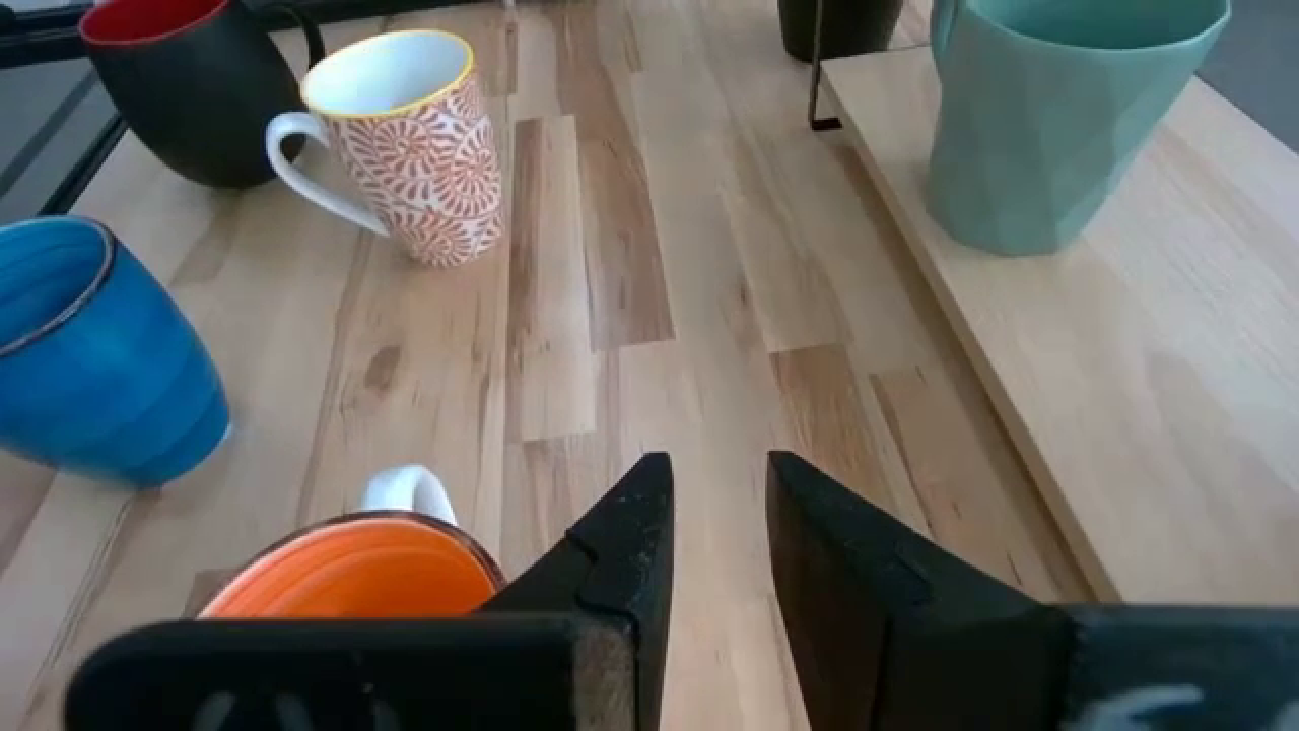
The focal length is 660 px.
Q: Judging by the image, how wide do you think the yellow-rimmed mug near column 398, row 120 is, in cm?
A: 10.9 cm
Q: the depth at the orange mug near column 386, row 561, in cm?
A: I'd estimate 18.1 cm.
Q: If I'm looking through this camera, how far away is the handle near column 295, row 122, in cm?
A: I'd say 32.1 cm.
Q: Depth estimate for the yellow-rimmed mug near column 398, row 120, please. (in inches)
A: The camera is 12.0 in from the yellow-rimmed mug near column 398, row 120.
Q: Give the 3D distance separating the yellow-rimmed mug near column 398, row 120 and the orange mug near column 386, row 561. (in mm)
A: 214 mm
